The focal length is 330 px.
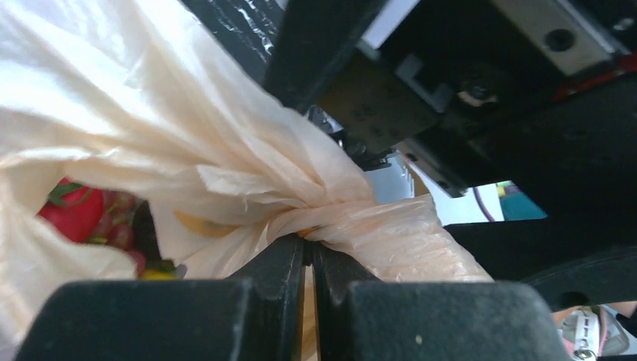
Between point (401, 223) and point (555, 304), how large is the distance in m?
0.05

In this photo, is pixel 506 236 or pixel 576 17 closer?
pixel 576 17

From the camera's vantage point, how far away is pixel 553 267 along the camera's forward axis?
0.316 ft

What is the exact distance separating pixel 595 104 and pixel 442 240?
0.170 feet

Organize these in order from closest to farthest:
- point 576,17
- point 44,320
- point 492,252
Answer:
point 44,320
point 576,17
point 492,252

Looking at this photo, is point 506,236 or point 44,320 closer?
point 44,320

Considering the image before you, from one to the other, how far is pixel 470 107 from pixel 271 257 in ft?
0.26

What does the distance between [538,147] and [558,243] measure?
31 mm

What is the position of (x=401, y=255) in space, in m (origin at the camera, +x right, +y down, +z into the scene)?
(0.025, 0.022, 0.098)

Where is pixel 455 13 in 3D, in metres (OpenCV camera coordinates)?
(0.037, -0.045, 0.089)

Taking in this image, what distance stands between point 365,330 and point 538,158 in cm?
9.5

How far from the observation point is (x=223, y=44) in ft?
1.40

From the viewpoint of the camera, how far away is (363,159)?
0.49m

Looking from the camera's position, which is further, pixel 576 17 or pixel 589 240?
pixel 589 240

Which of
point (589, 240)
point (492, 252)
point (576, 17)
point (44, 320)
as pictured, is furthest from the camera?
point (492, 252)

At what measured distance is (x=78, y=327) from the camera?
0.03 metres

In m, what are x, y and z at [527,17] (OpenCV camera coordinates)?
(0.048, -0.037, 0.076)

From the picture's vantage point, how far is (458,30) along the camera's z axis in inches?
3.61

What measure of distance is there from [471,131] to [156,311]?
0.11 m

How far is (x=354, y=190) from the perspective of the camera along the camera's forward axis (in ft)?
0.35

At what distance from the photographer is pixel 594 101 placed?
7.8 centimetres

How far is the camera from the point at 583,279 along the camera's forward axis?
0.10 m

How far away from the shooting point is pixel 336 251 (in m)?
0.10
